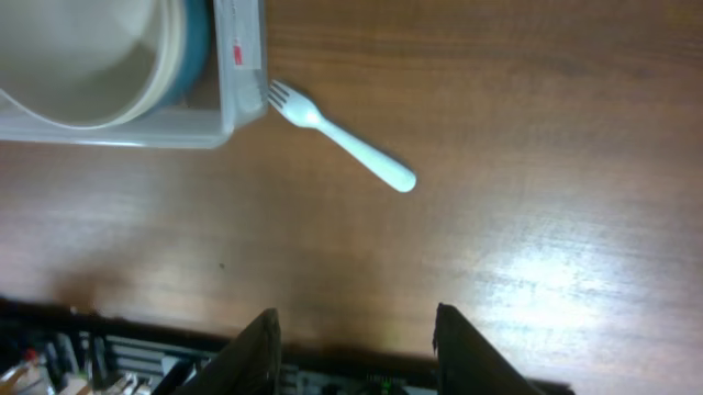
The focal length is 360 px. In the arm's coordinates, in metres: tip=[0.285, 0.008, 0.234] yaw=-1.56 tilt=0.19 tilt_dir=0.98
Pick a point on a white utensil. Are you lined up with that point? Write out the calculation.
White utensil: pixel (291, 103)
Spot straight below the gripper: (391, 149)
Gap right in the image ≈ -0.091 m
Gap up in the image ≈ 0.040 m
Image right, in the arm's axes = (cos(yaw), sin(yaw)) = (cos(-1.56), sin(-1.56)) = (0.011, -1.000)
Image up, in the arm's axes = (-sin(yaw), cos(yaw)) = (1.000, 0.011)
Move = gap right × image right + gap up × image up = -0.091 × (0.011, -1.000) + 0.040 × (1.000, 0.011) = (0.039, 0.091) m
Goal = tip + move = (0.285, 0.008) + (0.039, 0.091) = (0.324, 0.099) m
Length of the move = √(0.039² + 0.091²) = 0.099 m
Lined up (within 0.02 m)? 0.099 ≥ 0.02, so no
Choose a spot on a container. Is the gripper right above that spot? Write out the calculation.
Container: pixel (193, 124)
Spot straight below the gripper: (391, 149)
Gap right in the image ≈ -0.144 m
Gap up in the image ≈ 0.030 m
Image right, in the arm's axes = (cos(yaw), sin(yaw)) = (cos(-1.56), sin(-1.56)) = (0.011, -1.000)
Image up, in the arm's axes = (-sin(yaw), cos(yaw)) = (1.000, 0.011)
Move = gap right × image right + gap up × image up = -0.144 × (0.011, -1.000) + 0.030 × (1.000, 0.011) = (0.028, 0.144) m
Goal = tip + move = (0.285, 0.008) + (0.028, 0.144) = (0.313, 0.152) m
Length of the move = √(0.028² + 0.144²) = 0.147 m
Lined up (within 0.02 m)? 0.147 ≥ 0.02, so no
